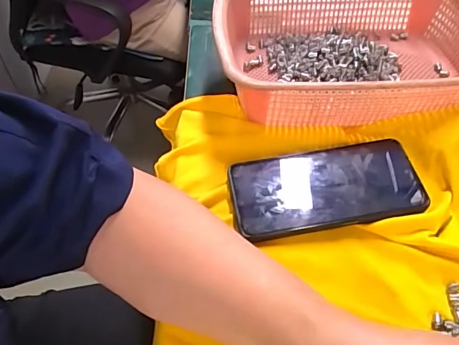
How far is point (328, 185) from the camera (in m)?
0.351
